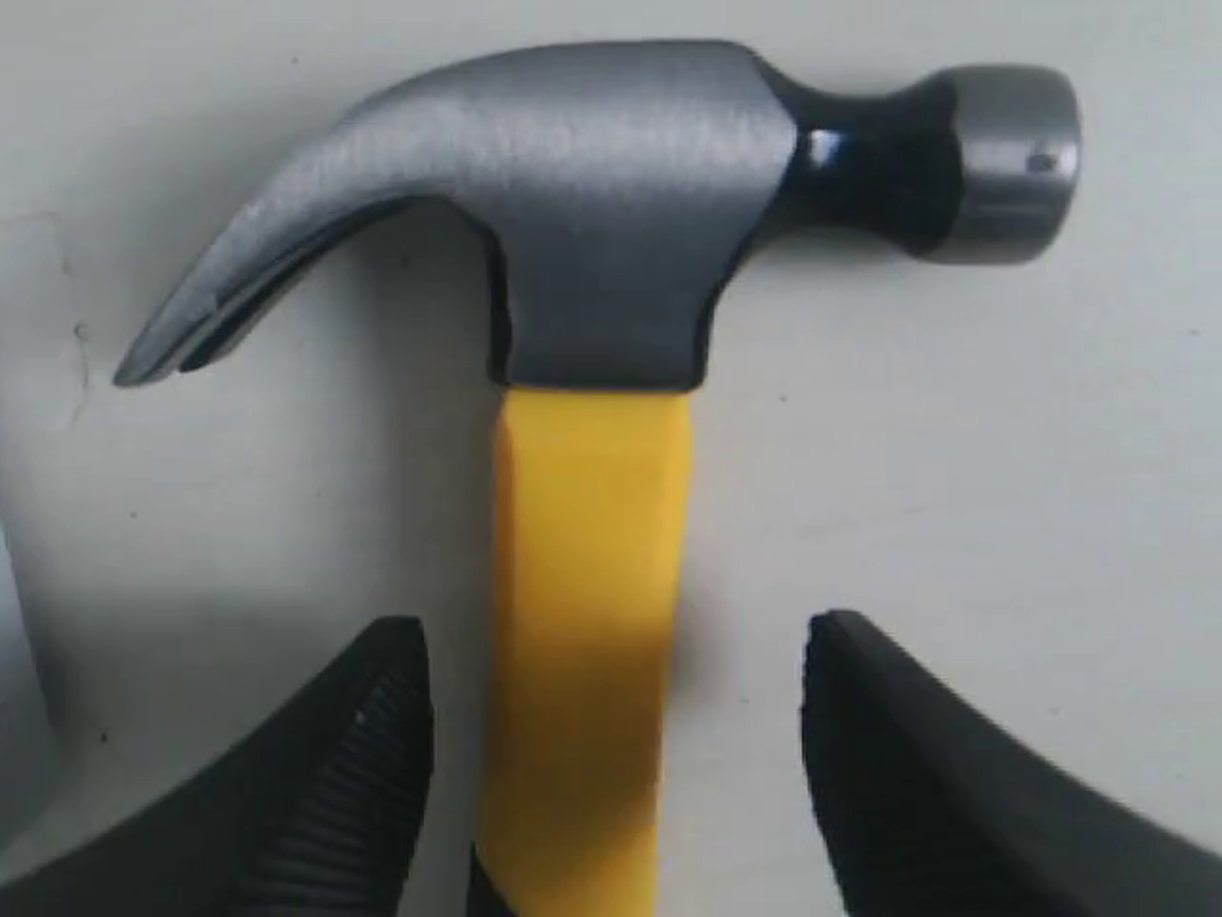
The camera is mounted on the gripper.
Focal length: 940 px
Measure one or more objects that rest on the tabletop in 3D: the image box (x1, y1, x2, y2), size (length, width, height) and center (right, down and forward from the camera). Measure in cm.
gray metal object: [116, 42, 1077, 390]; [11.0, 3.6, 2.8]; [-0.5, -2.8, 11.4] cm

